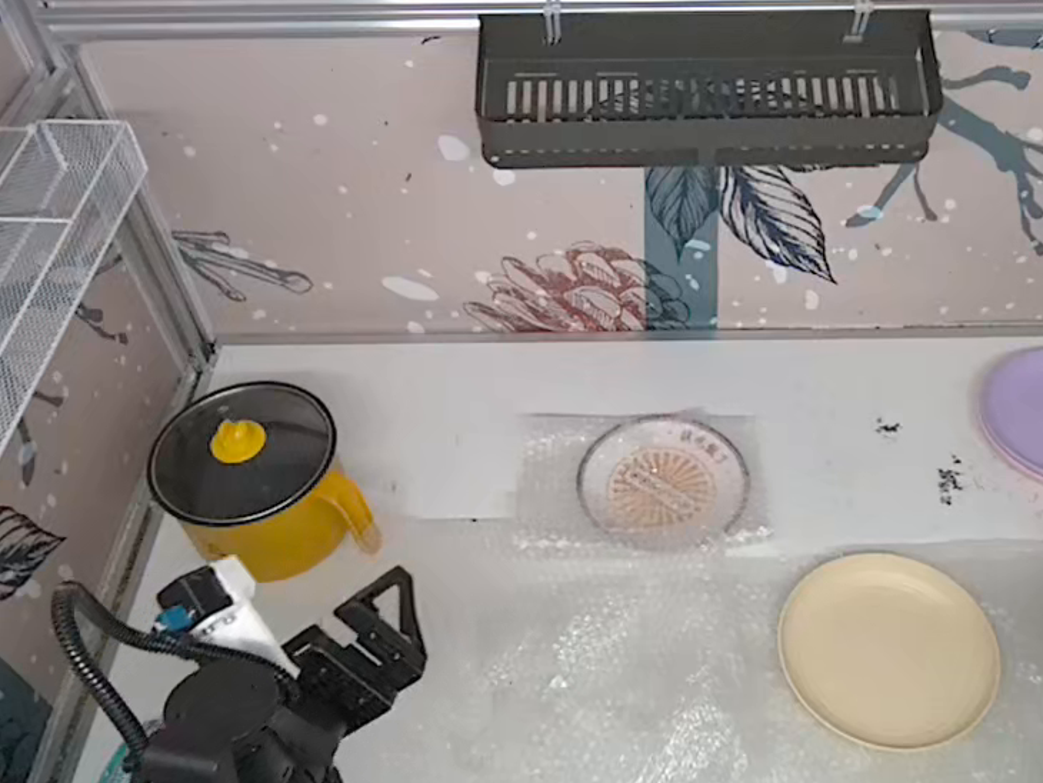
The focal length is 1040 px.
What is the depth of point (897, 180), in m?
1.129
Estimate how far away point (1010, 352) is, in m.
1.213
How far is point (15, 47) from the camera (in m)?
0.946
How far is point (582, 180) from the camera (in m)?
1.121
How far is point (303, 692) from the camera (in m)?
0.640
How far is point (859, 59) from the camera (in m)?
0.946
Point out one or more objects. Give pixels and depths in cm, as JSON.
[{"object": "patterned plate in bubble wrap", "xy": [642, 482], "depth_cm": 109.0}, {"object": "black hanging wire basket", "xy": [597, 99], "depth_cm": 108.0}]
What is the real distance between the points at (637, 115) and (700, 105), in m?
0.065
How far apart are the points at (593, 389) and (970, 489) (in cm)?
42.5
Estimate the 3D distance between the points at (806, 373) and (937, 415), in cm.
16.4
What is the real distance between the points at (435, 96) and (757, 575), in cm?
56.5
